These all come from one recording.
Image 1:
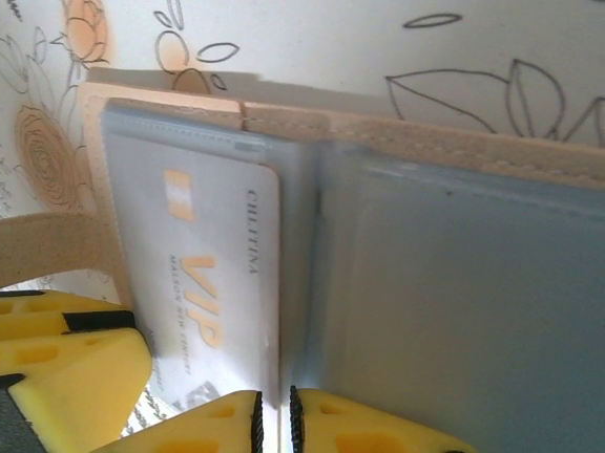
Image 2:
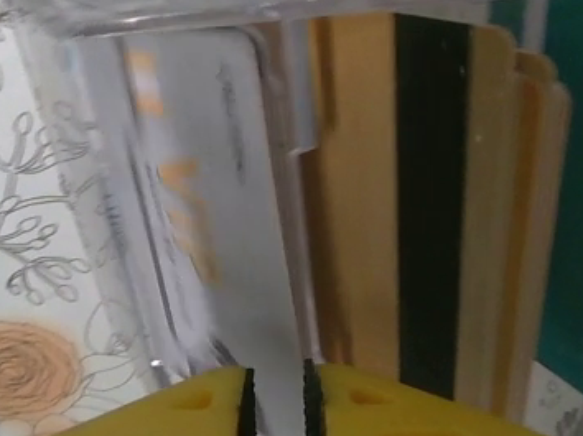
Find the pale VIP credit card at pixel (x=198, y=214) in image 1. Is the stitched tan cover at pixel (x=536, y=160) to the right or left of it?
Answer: Right.
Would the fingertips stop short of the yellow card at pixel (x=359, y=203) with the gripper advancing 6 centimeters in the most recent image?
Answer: Nope.
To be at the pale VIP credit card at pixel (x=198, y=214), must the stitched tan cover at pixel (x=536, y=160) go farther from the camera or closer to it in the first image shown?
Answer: Farther.
